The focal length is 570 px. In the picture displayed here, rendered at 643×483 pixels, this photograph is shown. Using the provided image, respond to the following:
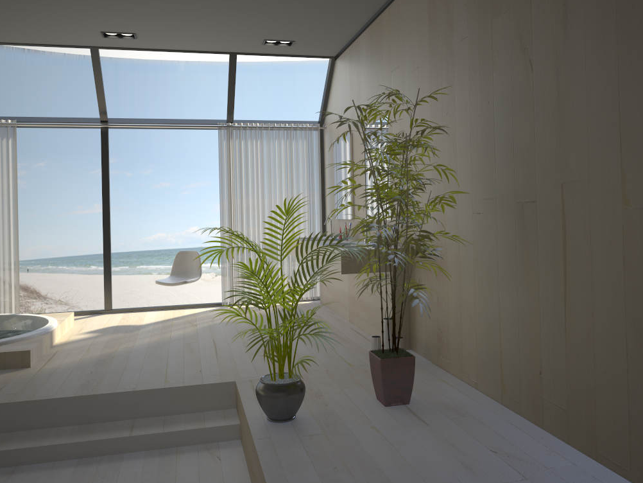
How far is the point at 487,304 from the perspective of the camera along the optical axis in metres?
3.23

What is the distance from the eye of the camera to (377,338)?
4199 mm

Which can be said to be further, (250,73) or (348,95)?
(250,73)

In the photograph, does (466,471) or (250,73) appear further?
(250,73)

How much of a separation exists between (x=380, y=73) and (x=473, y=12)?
1.61m

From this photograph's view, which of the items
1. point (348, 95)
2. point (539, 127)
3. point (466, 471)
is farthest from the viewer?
point (348, 95)

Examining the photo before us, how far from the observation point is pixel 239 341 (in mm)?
4807

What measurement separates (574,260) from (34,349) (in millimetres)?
3734

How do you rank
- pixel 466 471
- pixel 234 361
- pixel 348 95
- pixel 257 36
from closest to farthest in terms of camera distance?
1. pixel 466 471
2. pixel 234 361
3. pixel 257 36
4. pixel 348 95

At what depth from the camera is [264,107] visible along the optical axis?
54.3ft

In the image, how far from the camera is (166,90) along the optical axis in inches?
636

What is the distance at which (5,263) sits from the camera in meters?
5.95

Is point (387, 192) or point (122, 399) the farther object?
point (122, 399)

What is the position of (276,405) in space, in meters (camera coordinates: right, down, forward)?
(-0.22, 0.81, 2.88)

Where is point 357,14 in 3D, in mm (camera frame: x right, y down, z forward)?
(307, -1952, 4780)

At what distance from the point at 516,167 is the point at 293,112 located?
14.3 metres

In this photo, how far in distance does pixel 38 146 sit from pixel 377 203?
14.5 m

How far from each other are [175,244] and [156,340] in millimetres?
11846

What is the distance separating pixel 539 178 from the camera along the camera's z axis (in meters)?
2.69

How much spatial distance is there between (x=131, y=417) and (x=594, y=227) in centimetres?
281

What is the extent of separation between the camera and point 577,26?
2.37 m

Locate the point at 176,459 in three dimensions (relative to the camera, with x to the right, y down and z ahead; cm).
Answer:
(-79, 118, 318)

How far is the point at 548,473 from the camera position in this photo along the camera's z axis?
7.64ft
